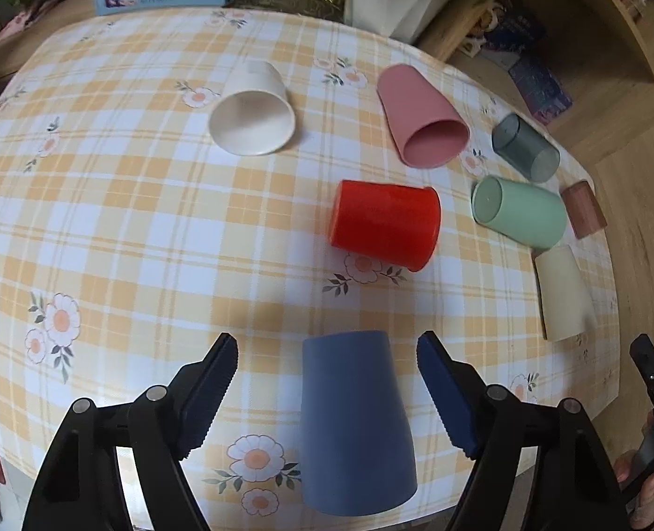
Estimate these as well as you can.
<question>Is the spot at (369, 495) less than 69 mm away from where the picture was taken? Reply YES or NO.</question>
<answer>NO</answer>
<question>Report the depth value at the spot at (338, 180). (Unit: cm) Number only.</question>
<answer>23.4</answer>
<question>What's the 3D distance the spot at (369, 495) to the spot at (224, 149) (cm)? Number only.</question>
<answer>24.4</answer>
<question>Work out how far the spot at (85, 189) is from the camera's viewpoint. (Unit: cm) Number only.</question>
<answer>16.7</answer>
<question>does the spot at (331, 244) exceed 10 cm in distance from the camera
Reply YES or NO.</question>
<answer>YES</answer>
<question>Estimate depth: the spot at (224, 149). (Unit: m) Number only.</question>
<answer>0.205</answer>
